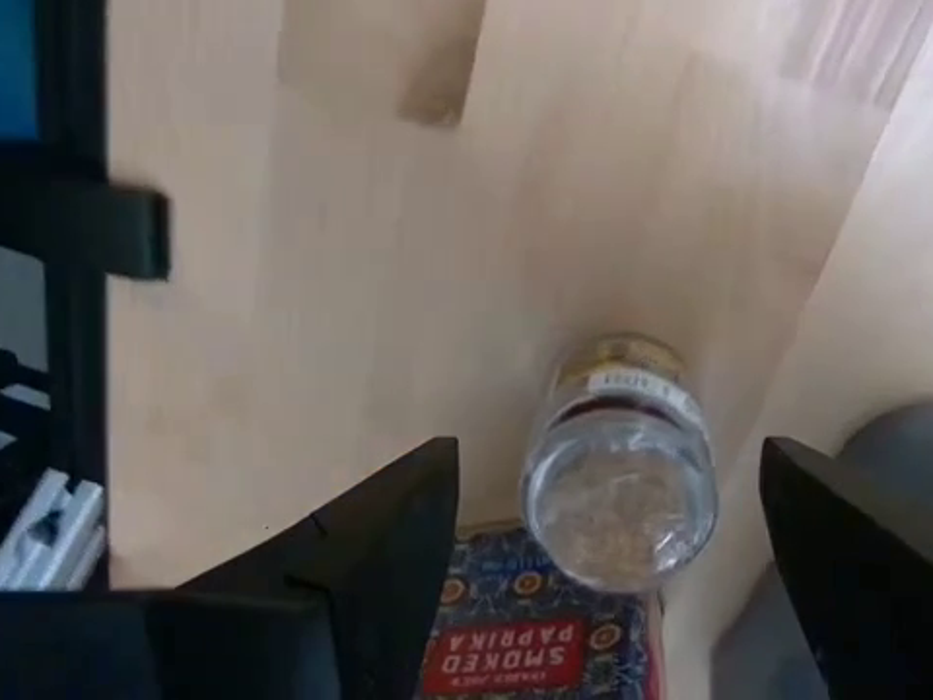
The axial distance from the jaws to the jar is 0.3 in.
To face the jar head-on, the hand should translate 0.1 in right and 0.3 in down.
